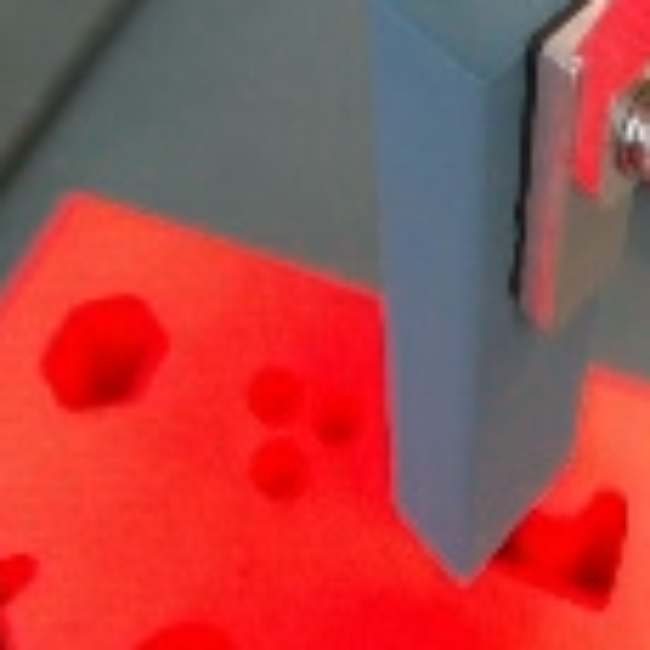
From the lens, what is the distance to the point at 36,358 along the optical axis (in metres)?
0.288

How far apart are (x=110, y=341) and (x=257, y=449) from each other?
71 millimetres

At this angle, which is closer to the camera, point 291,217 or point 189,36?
point 291,217

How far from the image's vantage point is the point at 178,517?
25.2 centimetres

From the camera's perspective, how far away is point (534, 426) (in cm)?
17.2

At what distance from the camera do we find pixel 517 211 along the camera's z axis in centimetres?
12.8

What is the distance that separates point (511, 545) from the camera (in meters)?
0.255

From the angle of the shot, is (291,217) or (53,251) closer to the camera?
(53,251)

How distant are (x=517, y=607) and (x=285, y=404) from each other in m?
0.089

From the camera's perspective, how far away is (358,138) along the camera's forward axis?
39.8cm

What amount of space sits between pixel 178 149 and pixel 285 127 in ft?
0.156

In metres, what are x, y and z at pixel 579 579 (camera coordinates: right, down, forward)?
(0.074, 0.056, 0.249)

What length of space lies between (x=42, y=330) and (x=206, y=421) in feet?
0.206

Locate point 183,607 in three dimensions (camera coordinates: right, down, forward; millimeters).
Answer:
(-37, 56, 237)

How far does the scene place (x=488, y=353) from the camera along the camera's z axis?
0.470 ft

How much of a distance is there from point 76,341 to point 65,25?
187 millimetres

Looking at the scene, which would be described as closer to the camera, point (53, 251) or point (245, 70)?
point (53, 251)

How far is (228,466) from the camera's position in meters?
0.258

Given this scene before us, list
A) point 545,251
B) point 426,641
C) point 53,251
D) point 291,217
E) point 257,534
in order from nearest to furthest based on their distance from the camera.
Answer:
point 545,251
point 426,641
point 257,534
point 53,251
point 291,217

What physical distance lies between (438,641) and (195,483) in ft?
0.257

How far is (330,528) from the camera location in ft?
0.800

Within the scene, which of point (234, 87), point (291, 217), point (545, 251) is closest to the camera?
point (545, 251)

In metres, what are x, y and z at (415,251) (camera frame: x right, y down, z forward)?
(0.014, -0.009, 0.139)
